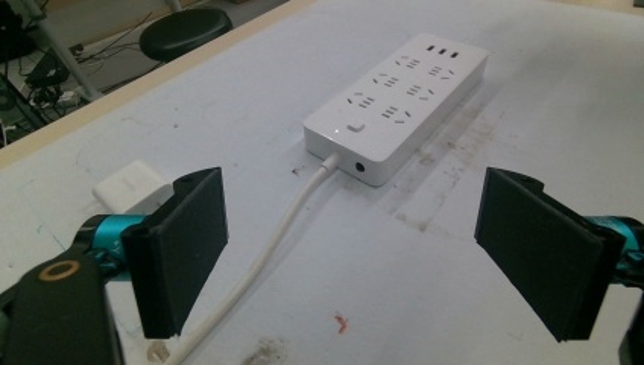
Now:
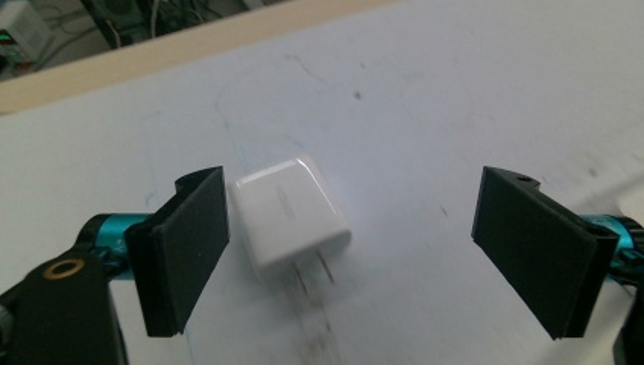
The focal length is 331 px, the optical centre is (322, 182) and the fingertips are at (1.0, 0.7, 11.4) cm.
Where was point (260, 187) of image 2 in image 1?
[112, 184]
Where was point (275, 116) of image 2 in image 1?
[122, 154]
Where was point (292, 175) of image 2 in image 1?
[132, 171]
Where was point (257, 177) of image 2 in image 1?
[109, 179]
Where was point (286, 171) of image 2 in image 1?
[127, 169]
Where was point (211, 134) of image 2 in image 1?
[78, 179]
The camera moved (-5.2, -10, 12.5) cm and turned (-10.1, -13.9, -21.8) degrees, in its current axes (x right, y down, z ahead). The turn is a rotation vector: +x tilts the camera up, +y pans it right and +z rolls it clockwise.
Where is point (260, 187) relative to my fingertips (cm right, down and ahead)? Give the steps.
In image 1: (112, 184)
Lens distortion: small
With the camera's turn undone = (112, 184) rotated by (10.1, 13.9, 21.8) degrees = (228, 71)
Shift in y = 71 − 187 = -116 px
Pixels from centre = 71 − 182 = -111 px
Depth = (focal length × move down − pixels from centre × move ahead) ÷ shift = (331 × (-10) − (-111) × 12.5) ÷ (-116) = (-3310 − (-1387.5)) ÷ (-116) = -1922.5 ÷ (-116) = 16.6 cm
Right of the camera = (x − centre x) × depth ÷ focal length = (260 − 322) × 16.6 ÷ 331 = -3.1 cm
Down from the camera = (y − centre y) × depth ÷ focal length = (187 − 182) × 16.6 ÷ 331 = 0.3 cm
Offset = (right, down, depth) − fingertips = (-3.1, 0.3, 16.6) − (1.0, 0.7, 11.4) = (-4.1, -0.4, 5.2) cm
Between the fingers? no
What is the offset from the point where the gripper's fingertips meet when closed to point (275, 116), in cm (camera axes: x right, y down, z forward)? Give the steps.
In image 1: (122, 154)
Lens distortion: small
With the camera's turn undone = (122, 154) rotated by (10.1, 13.9, 21.8) degrees = (244, 46)
Shift in y = 46 − 116 = -70 px
Pixels from centre = 46 − 182 = -136 px
Depth = (focal length × move down − pixels from centre × move ahead) ÷ shift = (331 × (-10) − (-136) × 12.5) ÷ (-70) = (-3310 − (-1700)) ÷ (-70) = -1610 ÷ (-70) = 23.0 cm
Right of the camera = (x − centre x) × depth ÷ focal length = (275 − 322) × 23.0 ÷ 331 = -3.3 cm
Down from the camera = (y − centre y) × depth ÷ focal length = (116 − 182) × 23.0 ÷ 331 = -4.6 cm
Offset = (right, down, depth) − fingertips = (-3.3, -4.6, 23.0) − (1.0, 0.7, 11.4) = (-4.3, -5.3, 11.6) cm
Between the fingers? no
